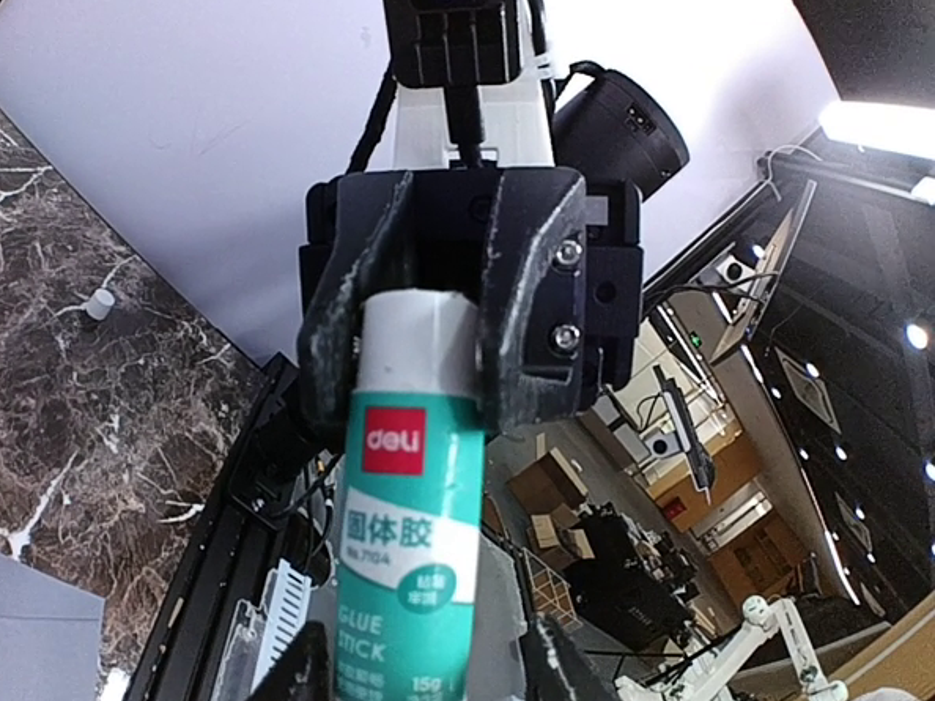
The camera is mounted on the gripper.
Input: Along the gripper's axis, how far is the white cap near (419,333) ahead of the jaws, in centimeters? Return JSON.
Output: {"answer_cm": 1.4}
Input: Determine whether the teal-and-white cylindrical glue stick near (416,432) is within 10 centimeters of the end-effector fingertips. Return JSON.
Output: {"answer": true}
